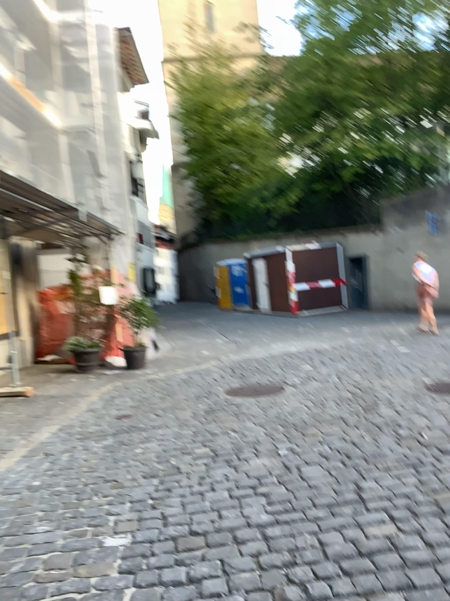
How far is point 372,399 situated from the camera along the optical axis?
4.82 metres

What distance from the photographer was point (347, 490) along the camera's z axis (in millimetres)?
2961

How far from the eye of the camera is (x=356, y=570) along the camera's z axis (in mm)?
2188

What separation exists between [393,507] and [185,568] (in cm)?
116

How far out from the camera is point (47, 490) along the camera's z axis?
3373 mm

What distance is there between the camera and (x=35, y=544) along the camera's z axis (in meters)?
2.67

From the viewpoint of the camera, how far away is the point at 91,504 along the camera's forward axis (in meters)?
3.08

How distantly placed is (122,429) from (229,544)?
7.44ft

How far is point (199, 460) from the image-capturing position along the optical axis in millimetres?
3660

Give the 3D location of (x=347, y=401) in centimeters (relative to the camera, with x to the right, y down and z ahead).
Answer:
(118, 103, 482)

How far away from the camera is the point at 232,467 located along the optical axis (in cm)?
348

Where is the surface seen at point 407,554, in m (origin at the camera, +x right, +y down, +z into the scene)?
(0.83, 1.17, 2.27)

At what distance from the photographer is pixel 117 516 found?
9.51 feet

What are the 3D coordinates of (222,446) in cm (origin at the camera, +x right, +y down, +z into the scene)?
(-1, 118, 391)
